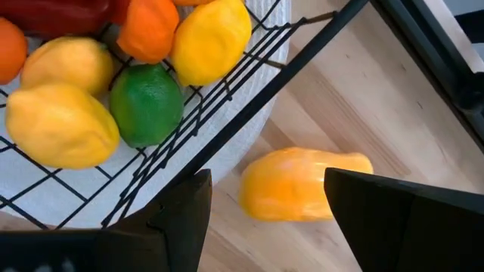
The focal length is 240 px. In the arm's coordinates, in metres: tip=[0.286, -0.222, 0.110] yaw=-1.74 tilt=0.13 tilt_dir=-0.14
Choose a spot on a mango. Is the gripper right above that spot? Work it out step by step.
Mango: at (303, 185)
Going straight down, the gripper lands at: (258, 128)
Gap right in the image ≈ 0.032 m
Gap up in the image ≈ -0.035 m
Image right, in the arm's axes = (cos(yaw), sin(yaw)) = (cos(-1.74), sin(-1.74)) = (-0.168, -0.986)
Image up, in the arm's axes = (-sin(yaw), cos(yaw)) = (0.986, -0.168)
Move = gap right · image right + gap up · image up = 0.032 · (-0.168, -0.986) + (-0.035) · (0.986, -0.168) = (-0.040, -0.026) m
Target = tip + move = (0.286, -0.222) + (-0.040, -0.026) = (0.246, -0.248) m
Distance to move = √((-0.040)² + (-0.026)²) = 0.048 m
Lined up (within 0.02 m)? 0.048 ≥ 0.02, so no
